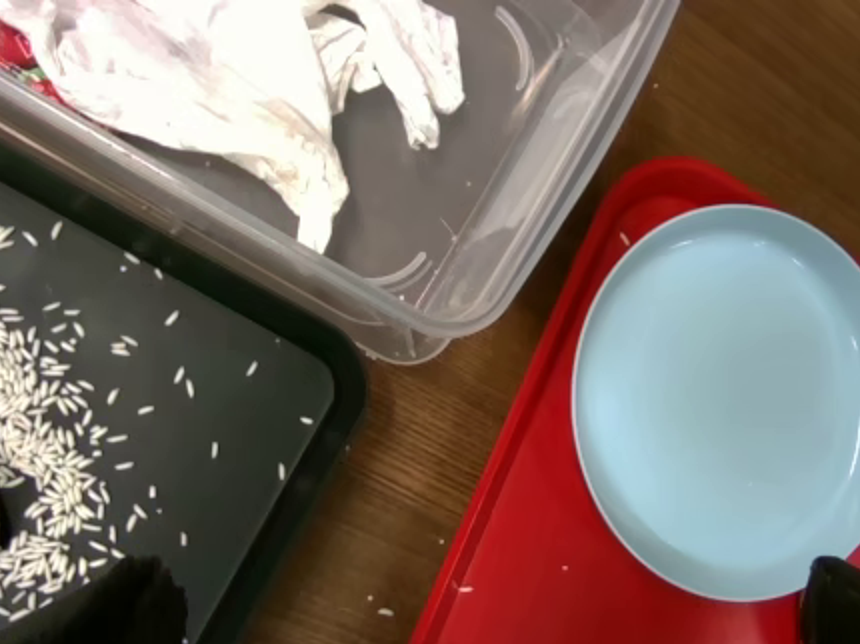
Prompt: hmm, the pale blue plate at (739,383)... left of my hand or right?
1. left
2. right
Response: 2

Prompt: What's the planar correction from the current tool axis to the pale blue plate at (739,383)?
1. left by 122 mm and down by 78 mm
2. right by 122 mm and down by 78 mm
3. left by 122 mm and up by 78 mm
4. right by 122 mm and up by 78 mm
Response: 2

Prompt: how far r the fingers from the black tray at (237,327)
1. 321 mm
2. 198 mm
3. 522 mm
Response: 2

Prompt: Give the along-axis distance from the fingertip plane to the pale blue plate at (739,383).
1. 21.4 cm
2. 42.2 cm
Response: 1

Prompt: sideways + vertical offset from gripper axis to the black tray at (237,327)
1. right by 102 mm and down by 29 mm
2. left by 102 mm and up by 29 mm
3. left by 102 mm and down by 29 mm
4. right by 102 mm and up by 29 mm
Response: 3

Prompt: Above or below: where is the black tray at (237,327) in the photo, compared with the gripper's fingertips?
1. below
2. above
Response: 2

